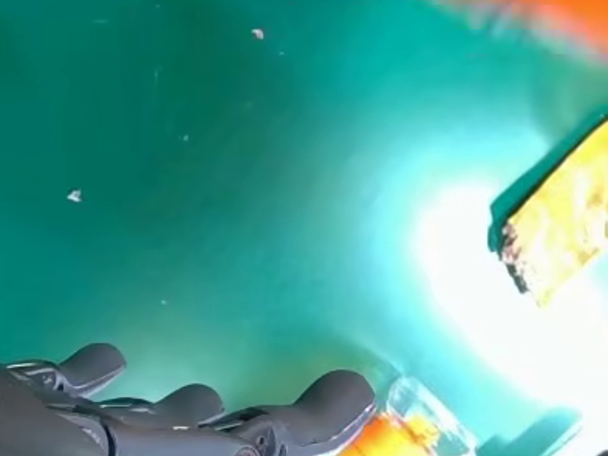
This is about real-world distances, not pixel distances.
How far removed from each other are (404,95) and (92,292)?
161 mm

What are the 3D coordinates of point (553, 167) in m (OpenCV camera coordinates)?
(0.143, -0.035, 0.416)

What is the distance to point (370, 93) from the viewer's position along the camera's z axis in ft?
0.958

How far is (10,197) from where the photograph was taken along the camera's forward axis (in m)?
0.214

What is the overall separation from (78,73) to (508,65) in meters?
0.215

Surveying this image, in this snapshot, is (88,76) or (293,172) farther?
(293,172)

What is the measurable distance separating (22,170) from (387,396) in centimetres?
30.8

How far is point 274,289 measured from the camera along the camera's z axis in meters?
0.325

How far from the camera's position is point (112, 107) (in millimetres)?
220

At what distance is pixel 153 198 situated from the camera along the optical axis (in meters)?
0.252

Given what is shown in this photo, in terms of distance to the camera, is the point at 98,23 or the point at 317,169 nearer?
the point at 98,23

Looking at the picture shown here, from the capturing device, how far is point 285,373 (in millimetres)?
371

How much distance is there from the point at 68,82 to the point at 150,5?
1.43 inches

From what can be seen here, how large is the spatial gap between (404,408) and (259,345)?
5.31 inches

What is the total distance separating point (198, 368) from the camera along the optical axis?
0.323 m

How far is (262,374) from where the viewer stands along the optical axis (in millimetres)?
357

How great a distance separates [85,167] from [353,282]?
0.574 ft

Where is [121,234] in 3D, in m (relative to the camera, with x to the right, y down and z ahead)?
(-0.071, 0.002, 0.251)

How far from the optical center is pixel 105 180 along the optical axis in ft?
0.768

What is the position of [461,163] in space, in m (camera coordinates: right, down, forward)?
(0.079, -0.033, 0.359)
